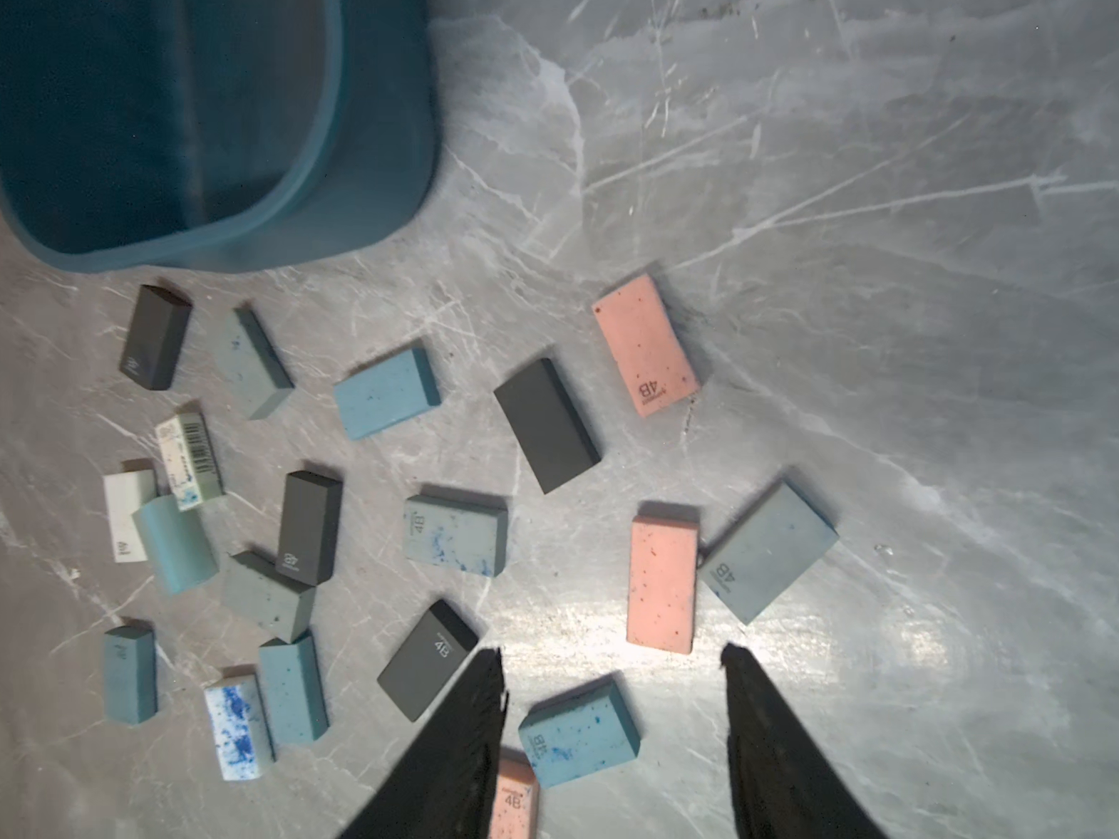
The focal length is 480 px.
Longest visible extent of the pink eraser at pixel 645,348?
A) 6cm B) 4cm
B
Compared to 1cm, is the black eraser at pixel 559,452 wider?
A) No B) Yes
B
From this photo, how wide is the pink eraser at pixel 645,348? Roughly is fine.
2cm
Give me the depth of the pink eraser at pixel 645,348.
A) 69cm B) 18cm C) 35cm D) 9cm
B
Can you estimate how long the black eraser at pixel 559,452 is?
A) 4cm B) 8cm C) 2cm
A
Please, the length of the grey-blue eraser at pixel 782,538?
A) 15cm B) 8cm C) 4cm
C
